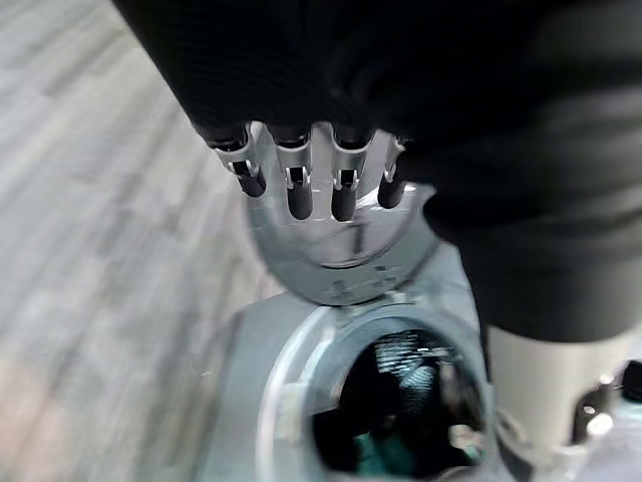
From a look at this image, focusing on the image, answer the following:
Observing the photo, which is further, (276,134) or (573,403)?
(276,134)

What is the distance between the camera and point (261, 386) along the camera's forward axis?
58.5cm

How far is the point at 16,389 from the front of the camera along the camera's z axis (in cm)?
43.3

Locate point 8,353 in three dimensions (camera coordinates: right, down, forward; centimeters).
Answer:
(-45.0, 13.4, 43.6)

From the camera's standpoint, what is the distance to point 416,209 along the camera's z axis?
0.489 m

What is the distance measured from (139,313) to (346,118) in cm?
64.8

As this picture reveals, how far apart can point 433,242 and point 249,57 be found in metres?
0.452

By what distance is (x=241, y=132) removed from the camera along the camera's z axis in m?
0.113

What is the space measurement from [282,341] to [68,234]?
0.418m

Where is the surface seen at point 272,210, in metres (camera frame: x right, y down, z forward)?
(-0.104, -0.092, 0.586)

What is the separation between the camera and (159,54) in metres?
0.075

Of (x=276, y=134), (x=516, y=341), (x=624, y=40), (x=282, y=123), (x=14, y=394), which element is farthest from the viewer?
(x=14, y=394)

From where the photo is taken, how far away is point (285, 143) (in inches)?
5.41

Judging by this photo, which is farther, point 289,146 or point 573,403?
point 289,146

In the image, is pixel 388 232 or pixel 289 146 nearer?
pixel 289 146

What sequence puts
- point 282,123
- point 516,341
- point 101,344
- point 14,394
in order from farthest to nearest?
point 101,344 > point 14,394 > point 282,123 > point 516,341

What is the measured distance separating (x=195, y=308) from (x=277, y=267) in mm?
239

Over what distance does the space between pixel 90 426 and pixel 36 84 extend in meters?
0.603

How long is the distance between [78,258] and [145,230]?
139mm

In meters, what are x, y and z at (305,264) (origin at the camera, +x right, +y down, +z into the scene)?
(-0.041, 0.010, 0.578)

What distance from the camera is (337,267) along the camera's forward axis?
21.83 inches

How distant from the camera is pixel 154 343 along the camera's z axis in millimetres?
605

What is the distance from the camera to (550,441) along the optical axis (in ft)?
0.292
